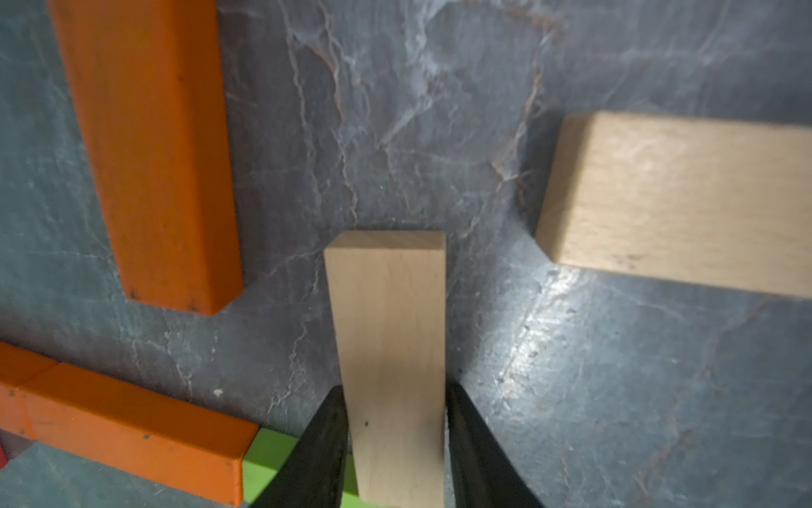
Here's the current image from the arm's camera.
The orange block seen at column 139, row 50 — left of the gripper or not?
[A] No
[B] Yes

[B]

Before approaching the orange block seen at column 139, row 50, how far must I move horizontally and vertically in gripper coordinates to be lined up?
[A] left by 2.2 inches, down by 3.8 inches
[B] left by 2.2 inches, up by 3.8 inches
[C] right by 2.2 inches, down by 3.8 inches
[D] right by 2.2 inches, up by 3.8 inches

[B]

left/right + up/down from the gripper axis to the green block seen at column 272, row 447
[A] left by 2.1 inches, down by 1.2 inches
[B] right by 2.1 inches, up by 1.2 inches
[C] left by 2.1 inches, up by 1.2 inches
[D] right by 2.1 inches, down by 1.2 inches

[A]

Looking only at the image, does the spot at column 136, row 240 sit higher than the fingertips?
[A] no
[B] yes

[B]

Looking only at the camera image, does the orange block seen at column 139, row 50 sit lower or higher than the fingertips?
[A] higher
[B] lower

[A]

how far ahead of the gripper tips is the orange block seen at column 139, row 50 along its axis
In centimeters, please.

0.8 centimeters

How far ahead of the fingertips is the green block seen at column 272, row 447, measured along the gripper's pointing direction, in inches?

0.2 inches

